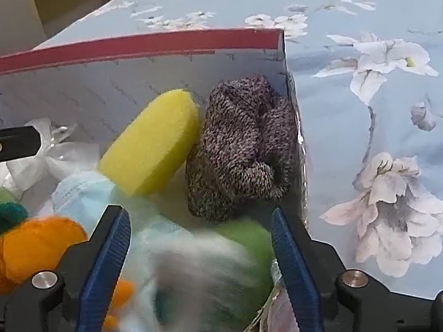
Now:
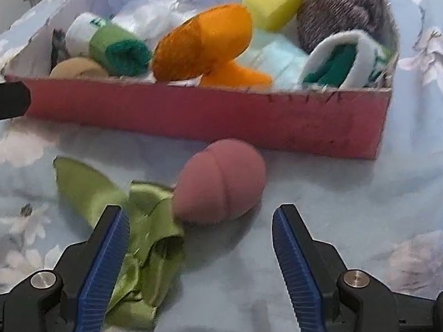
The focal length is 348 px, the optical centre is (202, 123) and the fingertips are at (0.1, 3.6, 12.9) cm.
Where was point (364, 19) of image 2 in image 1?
[263, 185]
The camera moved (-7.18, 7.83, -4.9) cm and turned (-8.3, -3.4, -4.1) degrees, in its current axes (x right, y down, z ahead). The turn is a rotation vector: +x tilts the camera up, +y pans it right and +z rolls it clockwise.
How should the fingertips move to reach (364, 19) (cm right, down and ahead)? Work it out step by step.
In image 1: (263, 185)
Lens distortion: too large to triangulate
Depth by eye ≈ 20.7 cm
Right of the camera ≈ 10.9 cm
Down from the camera ≈ -7.0 cm
From the fingertips = (right, down, depth) - fingertips = (10.9, -7.0, 20.7) - (0.1, 3.6, 12.9) = (10.8, -10.6, 7.8) cm
Between the fingers? no
